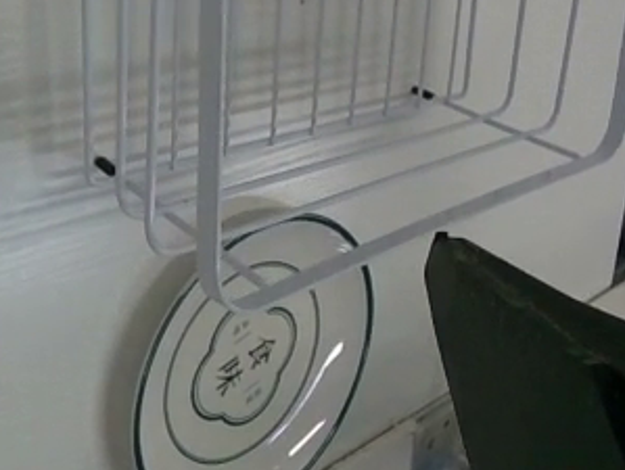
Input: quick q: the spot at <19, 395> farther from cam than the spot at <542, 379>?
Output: yes
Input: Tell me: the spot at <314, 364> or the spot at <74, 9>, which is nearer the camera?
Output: spot at <74, 9>
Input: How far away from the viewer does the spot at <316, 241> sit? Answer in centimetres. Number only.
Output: 47.9
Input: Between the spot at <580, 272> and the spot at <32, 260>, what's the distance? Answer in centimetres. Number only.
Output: 58.1
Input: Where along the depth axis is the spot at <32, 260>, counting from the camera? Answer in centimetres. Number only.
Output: 33.7
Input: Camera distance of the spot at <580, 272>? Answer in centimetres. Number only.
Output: 79.1
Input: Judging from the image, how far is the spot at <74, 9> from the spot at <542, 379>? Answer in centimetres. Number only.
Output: 26.9
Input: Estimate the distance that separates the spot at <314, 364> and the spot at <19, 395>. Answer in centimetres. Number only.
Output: 20.4
